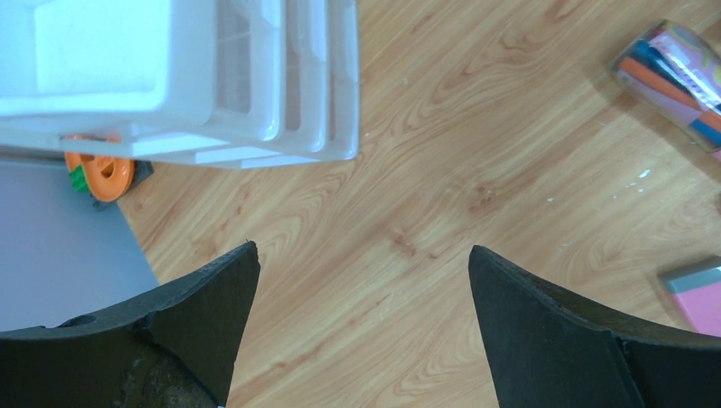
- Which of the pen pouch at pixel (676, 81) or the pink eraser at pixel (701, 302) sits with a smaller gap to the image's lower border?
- the pink eraser
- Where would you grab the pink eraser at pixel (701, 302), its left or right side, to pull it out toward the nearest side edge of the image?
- right
